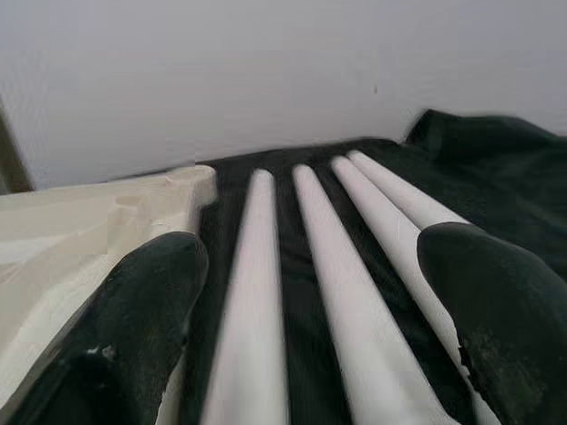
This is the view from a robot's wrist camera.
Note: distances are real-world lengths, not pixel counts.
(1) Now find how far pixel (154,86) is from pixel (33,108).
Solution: 6.7 in
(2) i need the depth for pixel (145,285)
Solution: 2.8 in
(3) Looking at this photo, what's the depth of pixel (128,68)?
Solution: 20.1 in
